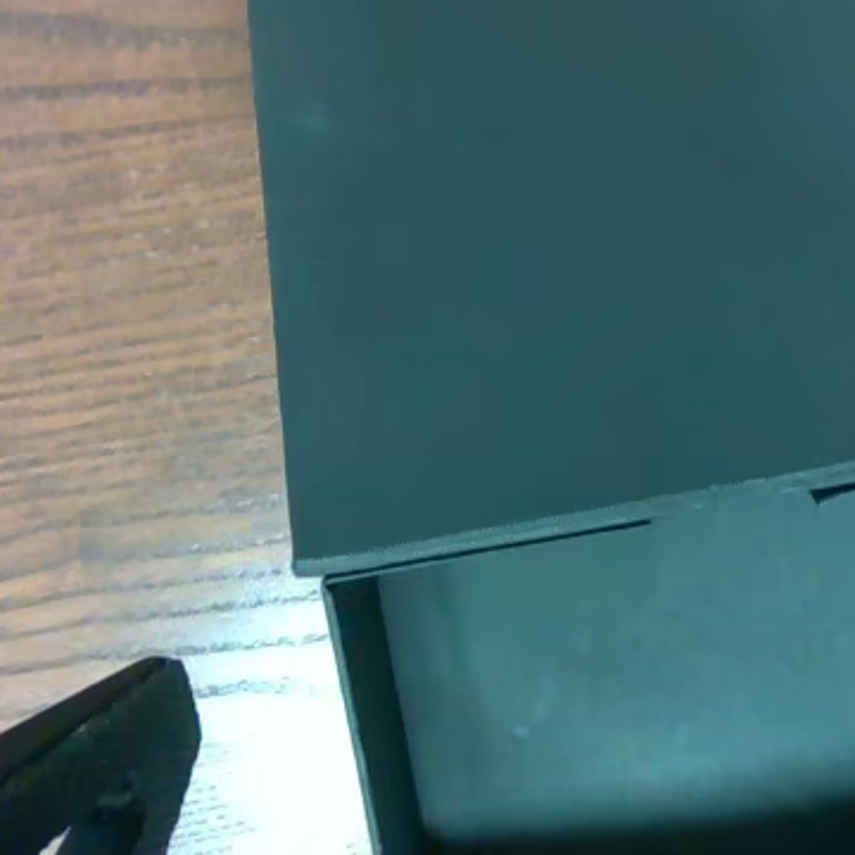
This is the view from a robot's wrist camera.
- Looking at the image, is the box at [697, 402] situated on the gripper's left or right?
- Right
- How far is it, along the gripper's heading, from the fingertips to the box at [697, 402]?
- 9.6 centimetres
